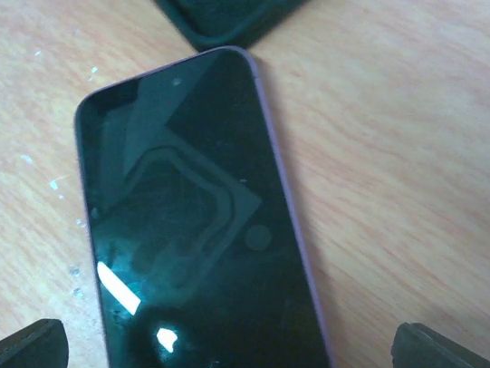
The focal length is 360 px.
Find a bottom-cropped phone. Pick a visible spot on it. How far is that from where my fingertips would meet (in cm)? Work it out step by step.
Where the fingertips would meet: at (228, 341), depth: about 9.5 cm
Bottom-cropped phone: at (196, 263), depth: about 11.8 cm
Forward = object depth - fingertip depth = 11.8 - 9.5 = 2.3 cm
Right of the fingertips: about -1.0 cm
Down from the fingertips: about -1.8 cm
Straight-line distance = sqrt(forward^2 + right^2 + down^2) = sqrt(2.3^2 + (-1.0)^2 + (-1.8)^2) = 3.1 cm
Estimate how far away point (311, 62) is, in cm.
12.6
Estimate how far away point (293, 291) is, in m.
0.110
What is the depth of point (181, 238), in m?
0.120
